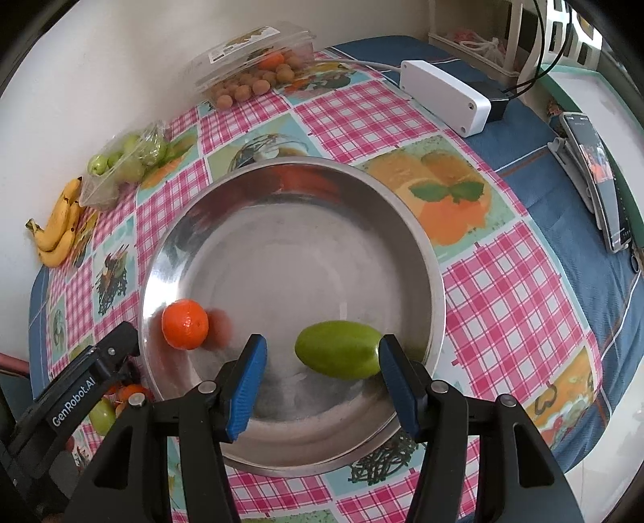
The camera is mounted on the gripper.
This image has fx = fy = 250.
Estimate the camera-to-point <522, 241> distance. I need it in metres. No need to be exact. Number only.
0.15

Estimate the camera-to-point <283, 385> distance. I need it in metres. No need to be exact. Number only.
0.16

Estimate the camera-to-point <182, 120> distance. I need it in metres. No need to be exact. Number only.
0.32

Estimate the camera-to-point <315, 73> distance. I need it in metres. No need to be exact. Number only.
0.28

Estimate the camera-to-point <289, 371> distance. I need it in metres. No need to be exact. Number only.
0.16

